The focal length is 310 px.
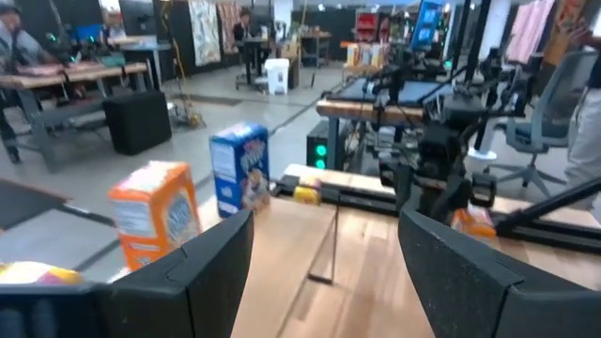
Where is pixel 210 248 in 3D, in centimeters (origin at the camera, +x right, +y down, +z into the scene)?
(-2.2, 1.9, 7.4)

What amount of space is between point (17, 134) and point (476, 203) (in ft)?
13.304

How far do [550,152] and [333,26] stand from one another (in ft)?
14.233

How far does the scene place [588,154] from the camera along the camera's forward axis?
1606mm

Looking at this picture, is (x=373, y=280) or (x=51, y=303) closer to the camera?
(x=51, y=303)

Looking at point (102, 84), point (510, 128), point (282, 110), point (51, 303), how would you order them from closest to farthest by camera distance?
point (51, 303) → point (510, 128) → point (102, 84) → point (282, 110)

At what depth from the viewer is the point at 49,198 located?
2358 millimetres

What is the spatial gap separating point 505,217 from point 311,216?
457 mm

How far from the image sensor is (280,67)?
19.015ft

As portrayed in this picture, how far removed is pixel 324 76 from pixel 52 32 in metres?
4.548

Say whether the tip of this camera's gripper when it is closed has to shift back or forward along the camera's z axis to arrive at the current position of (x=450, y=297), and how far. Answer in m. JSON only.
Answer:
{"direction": "back", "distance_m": 0.034}

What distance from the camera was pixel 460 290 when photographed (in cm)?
7.1

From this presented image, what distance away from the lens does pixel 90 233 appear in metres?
1.982

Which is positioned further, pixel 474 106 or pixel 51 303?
pixel 474 106

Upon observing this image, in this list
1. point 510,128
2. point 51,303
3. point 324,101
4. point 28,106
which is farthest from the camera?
point 28,106

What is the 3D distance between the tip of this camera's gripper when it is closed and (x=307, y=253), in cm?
27.4

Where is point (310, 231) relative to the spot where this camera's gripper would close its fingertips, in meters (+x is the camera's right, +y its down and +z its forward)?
(0.001, 0.062, 0.301)

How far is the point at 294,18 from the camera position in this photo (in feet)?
19.377

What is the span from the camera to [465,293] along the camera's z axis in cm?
7.0

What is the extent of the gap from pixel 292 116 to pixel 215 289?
4435mm

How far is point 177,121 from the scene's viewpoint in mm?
4006

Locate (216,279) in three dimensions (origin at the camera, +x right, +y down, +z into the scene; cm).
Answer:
(-2.0, 2.6, 7.2)

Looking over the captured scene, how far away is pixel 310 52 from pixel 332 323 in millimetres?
6592

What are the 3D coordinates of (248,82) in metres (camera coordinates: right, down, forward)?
(-1.134, -1.874, 6.377)

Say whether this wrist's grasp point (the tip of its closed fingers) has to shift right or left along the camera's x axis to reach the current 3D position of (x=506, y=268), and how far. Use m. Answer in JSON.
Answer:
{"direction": "right", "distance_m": 0.034}

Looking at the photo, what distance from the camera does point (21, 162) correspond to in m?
2.942

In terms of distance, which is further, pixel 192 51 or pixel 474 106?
pixel 192 51
